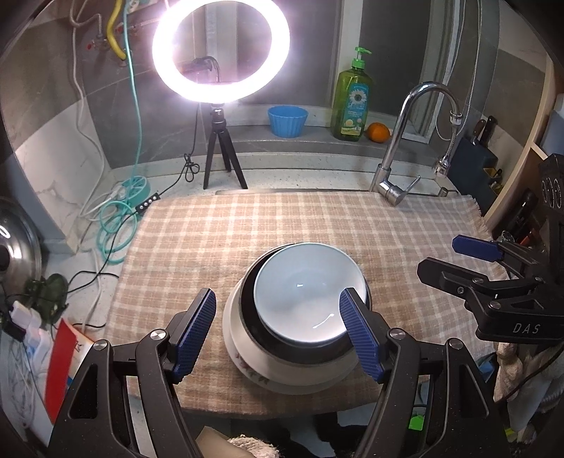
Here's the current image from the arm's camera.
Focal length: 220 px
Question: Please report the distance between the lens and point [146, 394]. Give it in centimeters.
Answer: 4.4 centimeters

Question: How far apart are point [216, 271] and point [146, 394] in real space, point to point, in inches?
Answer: 12.0 inches

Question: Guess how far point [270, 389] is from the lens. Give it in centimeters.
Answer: 21.3 centimeters

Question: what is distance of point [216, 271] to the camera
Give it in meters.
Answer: 0.343 meters

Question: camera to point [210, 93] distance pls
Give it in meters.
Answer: 0.341 meters

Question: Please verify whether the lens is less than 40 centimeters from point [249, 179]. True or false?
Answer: false

